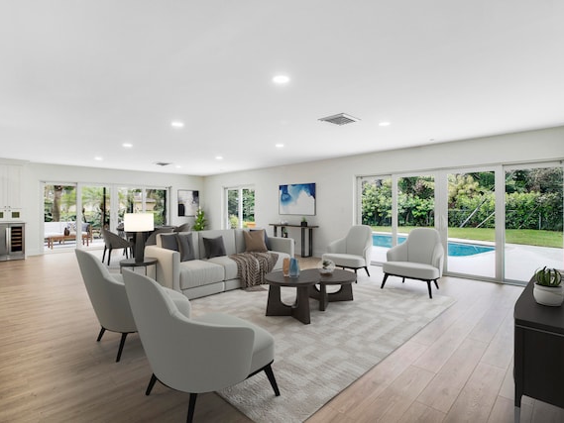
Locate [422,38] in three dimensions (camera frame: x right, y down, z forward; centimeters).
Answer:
(100, -123, 231)

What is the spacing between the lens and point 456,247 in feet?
19.3

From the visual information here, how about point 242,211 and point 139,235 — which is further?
point 242,211

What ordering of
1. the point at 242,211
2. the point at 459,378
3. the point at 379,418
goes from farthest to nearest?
the point at 242,211 → the point at 459,378 → the point at 379,418

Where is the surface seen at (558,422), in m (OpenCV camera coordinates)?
(1.62, 1.24, 1.91)

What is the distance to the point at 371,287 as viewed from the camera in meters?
4.93

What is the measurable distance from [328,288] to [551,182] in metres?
3.70

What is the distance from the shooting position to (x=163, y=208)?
1109cm

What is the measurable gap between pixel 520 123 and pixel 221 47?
432 centimetres

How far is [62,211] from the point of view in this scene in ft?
29.9

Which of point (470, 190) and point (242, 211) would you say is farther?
point (242, 211)

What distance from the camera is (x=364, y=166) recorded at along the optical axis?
7.10m

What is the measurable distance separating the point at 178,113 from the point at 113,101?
751 millimetres

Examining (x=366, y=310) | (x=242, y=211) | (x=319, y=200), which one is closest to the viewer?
(x=366, y=310)

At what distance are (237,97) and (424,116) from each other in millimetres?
2416

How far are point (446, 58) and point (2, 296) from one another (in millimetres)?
6010

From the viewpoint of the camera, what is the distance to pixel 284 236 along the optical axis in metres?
8.83

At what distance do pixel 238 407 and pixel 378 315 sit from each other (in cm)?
217

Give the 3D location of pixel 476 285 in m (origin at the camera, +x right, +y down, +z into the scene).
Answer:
(3.05, 1.16, 5.11)

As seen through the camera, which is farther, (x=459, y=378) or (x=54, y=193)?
(x=54, y=193)

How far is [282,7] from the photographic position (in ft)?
6.43

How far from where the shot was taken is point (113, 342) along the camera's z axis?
9.91ft

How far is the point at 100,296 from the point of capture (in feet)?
9.06
